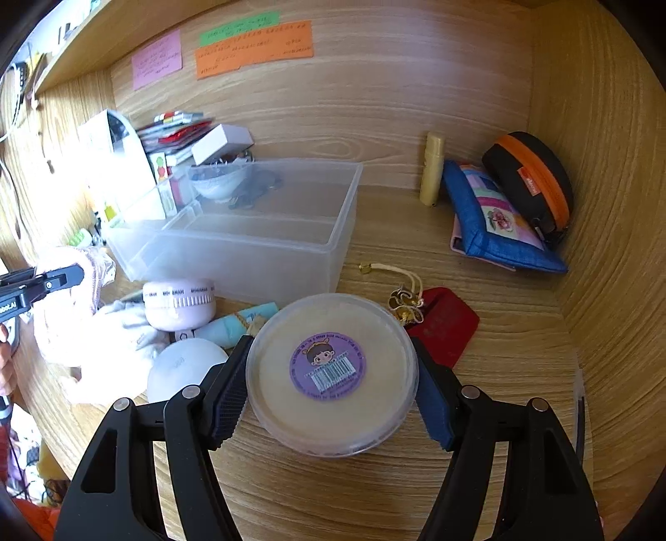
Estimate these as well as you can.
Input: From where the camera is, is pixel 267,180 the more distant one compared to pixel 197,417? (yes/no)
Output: Yes.
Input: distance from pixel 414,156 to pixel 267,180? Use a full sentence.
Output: The actual distance between pixel 414,156 and pixel 267,180 is close to 21.7 cm.
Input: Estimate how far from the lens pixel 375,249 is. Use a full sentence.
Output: The photo places pixel 375,249 at a depth of 27.1 cm.
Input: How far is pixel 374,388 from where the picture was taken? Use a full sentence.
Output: Pixel 374,388 has a depth from the camera of 8.5 cm.
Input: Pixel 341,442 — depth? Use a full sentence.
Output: Pixel 341,442 has a depth from the camera of 7.4 cm.
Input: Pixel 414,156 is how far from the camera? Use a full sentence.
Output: From the lens, pixel 414,156 is about 34.2 cm away.
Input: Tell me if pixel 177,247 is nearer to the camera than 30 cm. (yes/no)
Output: Yes.
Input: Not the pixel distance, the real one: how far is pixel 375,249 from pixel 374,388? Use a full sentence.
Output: Taking depth into account, pixel 375,249 and pixel 374,388 are 20.1 cm apart.
